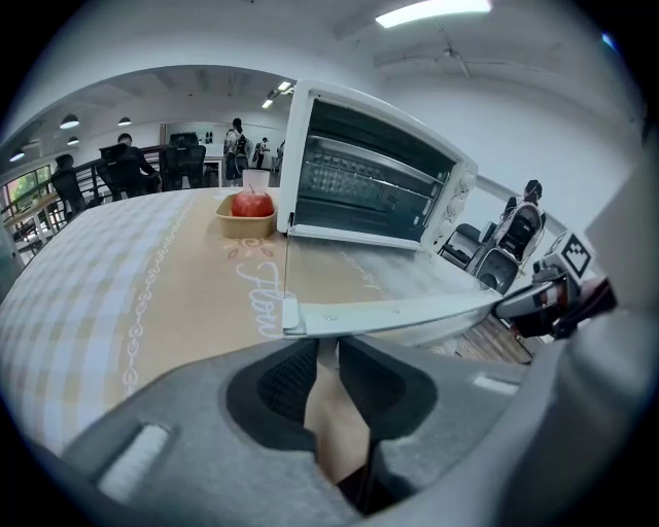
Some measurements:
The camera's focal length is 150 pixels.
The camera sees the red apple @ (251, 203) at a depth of 24.4 centimetres.
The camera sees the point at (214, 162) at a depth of 206.5 centimetres.
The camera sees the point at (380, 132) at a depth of 21.7 centimetres.
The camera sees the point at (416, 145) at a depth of 23.2 centimetres.
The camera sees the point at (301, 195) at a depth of 27.2 centimetres.
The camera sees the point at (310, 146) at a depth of 22.0 centimetres.
